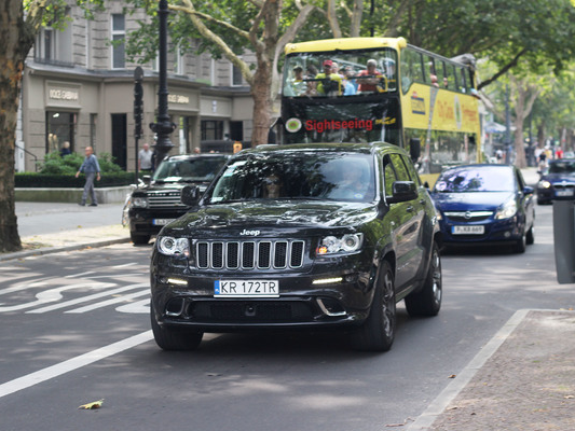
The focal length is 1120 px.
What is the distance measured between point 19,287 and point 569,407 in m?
8.96

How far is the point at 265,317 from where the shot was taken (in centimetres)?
828

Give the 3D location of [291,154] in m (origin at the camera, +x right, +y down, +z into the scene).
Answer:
(0.04, -0.54, 9.89)

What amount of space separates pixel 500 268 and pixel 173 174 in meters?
7.73

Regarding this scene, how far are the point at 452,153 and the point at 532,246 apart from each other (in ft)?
31.9

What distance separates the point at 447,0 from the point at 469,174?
2352 centimetres

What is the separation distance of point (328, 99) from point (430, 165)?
3944 mm

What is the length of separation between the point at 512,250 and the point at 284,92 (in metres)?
7.31

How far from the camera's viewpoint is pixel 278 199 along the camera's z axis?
9359 mm

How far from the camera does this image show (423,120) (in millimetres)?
25308

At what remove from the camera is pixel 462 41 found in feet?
152

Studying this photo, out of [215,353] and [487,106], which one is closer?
[215,353]

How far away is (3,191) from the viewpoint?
18.4m

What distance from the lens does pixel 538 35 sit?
43317 millimetres

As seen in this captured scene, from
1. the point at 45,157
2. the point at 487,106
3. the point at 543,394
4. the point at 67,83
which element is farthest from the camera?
the point at 487,106

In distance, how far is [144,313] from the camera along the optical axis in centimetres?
1130

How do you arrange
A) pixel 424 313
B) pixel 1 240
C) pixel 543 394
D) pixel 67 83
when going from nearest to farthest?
pixel 543 394
pixel 424 313
pixel 1 240
pixel 67 83

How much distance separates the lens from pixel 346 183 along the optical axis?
31.4 ft

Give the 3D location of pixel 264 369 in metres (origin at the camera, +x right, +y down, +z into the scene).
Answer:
(-0.17, 1.13, 8.20)

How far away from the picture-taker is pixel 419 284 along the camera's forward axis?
1046cm

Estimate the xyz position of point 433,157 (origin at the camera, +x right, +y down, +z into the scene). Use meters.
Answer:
(3.46, -1.37, 26.66)

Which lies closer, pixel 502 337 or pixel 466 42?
pixel 502 337

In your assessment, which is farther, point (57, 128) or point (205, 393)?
point (57, 128)
